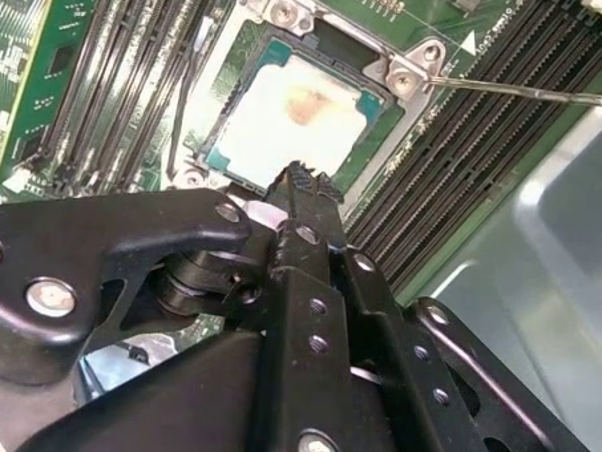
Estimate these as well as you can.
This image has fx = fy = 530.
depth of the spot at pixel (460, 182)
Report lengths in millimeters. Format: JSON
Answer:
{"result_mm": 208}
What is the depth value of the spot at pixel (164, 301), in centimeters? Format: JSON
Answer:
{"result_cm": 10.6}
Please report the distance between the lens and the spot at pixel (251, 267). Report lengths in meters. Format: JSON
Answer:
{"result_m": 0.109}
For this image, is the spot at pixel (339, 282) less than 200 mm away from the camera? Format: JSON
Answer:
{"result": true}
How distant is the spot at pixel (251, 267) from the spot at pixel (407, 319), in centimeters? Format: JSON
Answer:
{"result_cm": 3.9}
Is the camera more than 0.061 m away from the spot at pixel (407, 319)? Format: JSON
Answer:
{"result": true}
